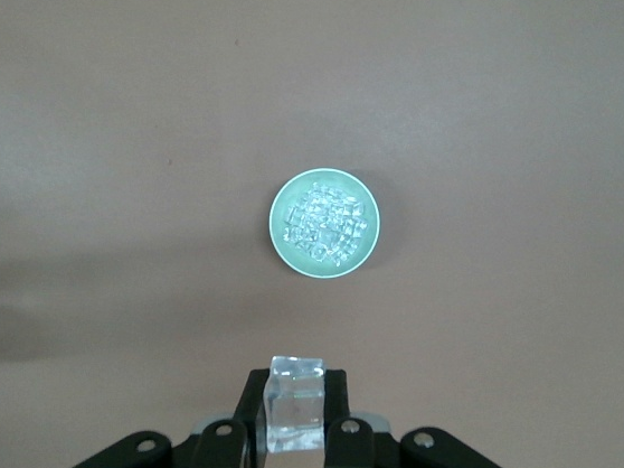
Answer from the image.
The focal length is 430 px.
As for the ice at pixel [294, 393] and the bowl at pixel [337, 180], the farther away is the bowl.
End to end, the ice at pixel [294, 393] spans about 0.031 metres.
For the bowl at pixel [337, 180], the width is 0.135 metres.
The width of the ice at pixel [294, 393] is 0.019 metres.
